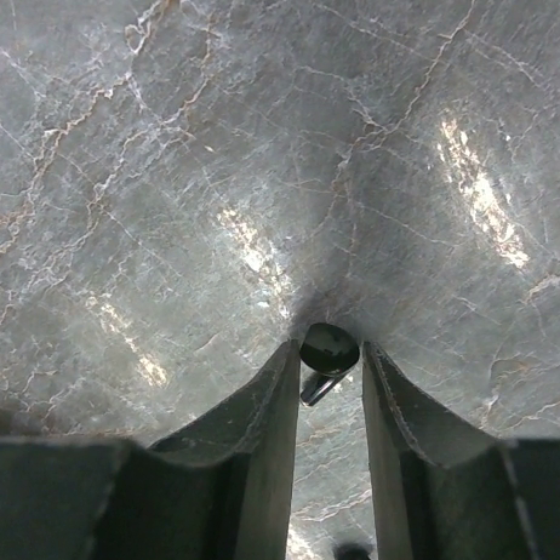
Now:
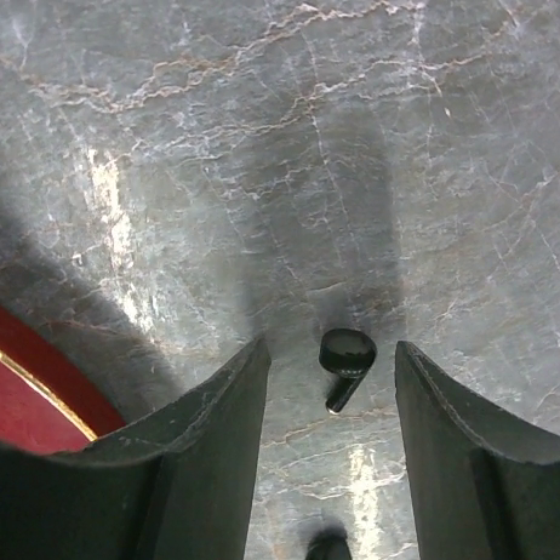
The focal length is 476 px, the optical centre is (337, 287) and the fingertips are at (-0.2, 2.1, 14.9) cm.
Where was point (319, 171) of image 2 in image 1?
[140, 253]
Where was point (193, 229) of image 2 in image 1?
[83, 339]
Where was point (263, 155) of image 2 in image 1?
[93, 261]
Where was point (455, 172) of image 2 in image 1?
[251, 196]
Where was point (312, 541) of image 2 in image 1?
[340, 555]
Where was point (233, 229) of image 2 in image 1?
[109, 327]
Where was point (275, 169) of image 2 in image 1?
[108, 267]
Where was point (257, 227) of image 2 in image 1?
[125, 317]
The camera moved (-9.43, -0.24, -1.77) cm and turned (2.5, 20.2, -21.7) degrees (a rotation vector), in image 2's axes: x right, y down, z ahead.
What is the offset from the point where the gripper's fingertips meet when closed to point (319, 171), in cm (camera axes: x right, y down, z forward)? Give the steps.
In image 1: (140, 253)
Lens distortion: small
Corrected for the turn = (140, 253) rotated by (-2.5, -20.2, 21.7) degrees = (-62, 144)
Disparity in x = -62 − 319 = -381 px
Pixels from centre = -62 − 337 = -399 px
Depth = (focal length × move right − pixels from centre × move ahead) / disparity = (476 × (-9.43) − (-399) × (-1.77)) / (-381) = (-4488.68 − 706.23) / (-381) = -5194.91 / (-381) = 13.6 cm
Right of the camera = (x − centre x) × depth / focal length = (319 − 337) × 13.6 / 476 = -0.5 cm
Down from the camera = (y − centre y) × depth / focal length = (171 − 287) × 13.6 / 476 = -3.3 cm
Offset = (right, down, depth) − fingertips = (-0.5, -3.3, 13.6) − (-0.2, 2.1, 14.9) = (-0.3, -5.4, -1.3) cm
Between the fingers? no
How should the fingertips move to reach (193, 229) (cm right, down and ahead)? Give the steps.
In image 1: (83, 339)
Lens distortion: small
Corrected for the turn = (83, 339) rotated by (-2.5, -20.2, 21.7) degrees = (-200, 211)
Disparity in x = -200 − 193 = -393 px
Pixels from centre = -200 − 337 = -537 px
Depth = (focal length × move right − pixels from centre × move ahead) / disparity = (476 × (-9.43) − (-537) × (-1.77)) / (-393) = (-4488.68 − 950.49) / (-393) = -5439.17 / (-393) = 13.8 cm
Right of the camera = (x − centre x) × depth / focal length = (193 − 337) × 13.8 / 476 = -4.2 cm
Down from the camera = (y − centre y) × depth / focal length = (229 − 287) × 13.8 / 476 = -1.7 cm
Offset = (right, down, depth) − fingertips = (-4.2, -1.7, 13.8) − (-0.2, 2.1, 14.9) = (-4.0, -3.8, -1.1) cm
Between the fingers? no
